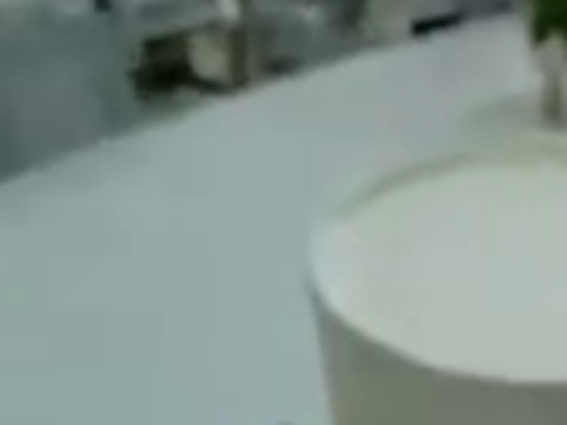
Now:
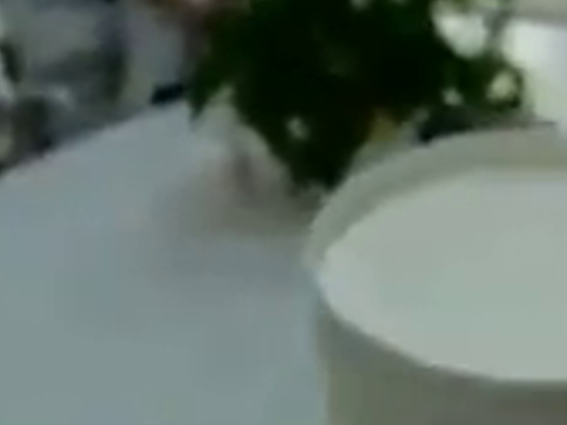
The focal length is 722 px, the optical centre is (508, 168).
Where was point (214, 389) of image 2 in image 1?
hidden
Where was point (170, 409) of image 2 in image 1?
hidden
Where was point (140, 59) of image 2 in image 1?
out of view
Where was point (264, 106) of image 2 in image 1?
out of view
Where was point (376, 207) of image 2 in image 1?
moved
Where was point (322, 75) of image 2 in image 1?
out of view
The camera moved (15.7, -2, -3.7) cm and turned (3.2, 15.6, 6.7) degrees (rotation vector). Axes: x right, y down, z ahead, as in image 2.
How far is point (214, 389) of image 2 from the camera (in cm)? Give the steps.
Match in image 1: hidden, so can't triangulate
Estimated depth ≈ 52.9 cm
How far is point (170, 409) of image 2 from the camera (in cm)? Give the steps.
Match in image 1: hidden, so can't triangulate
Estimated depth ≈ 50.0 cm
